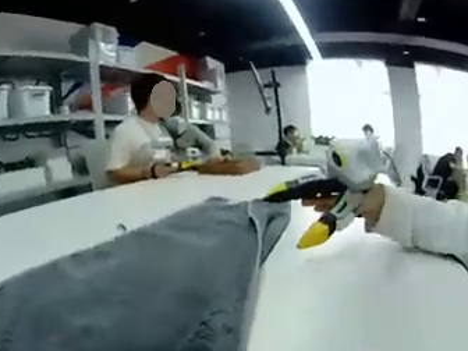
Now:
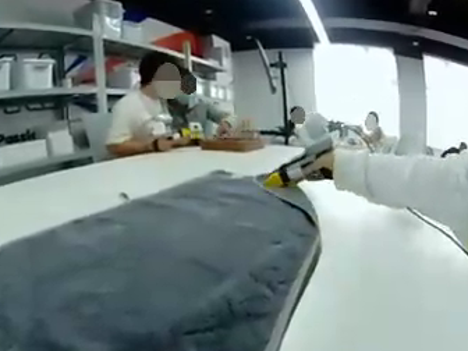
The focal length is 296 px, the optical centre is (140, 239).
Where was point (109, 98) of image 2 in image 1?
[106, 124]
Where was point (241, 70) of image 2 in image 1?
[236, 91]
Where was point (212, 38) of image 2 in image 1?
[206, 60]
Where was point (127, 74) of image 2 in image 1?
[123, 99]
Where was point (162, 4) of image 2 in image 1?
[156, 28]
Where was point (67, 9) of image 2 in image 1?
[63, 35]
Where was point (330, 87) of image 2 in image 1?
[325, 103]
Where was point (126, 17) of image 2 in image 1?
[120, 42]
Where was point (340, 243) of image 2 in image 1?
[331, 266]
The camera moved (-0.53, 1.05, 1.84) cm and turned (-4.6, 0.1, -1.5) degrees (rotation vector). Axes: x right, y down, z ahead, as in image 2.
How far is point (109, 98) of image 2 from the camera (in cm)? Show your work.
Same point in image 1: (106, 124)
Lens distortion: too large to triangulate
Depth by eye ~ 297.1 cm
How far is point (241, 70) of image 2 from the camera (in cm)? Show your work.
Same point in image 1: (236, 91)
Lens distortion: too large to triangulate
Depth by eye ~ 556.3 cm
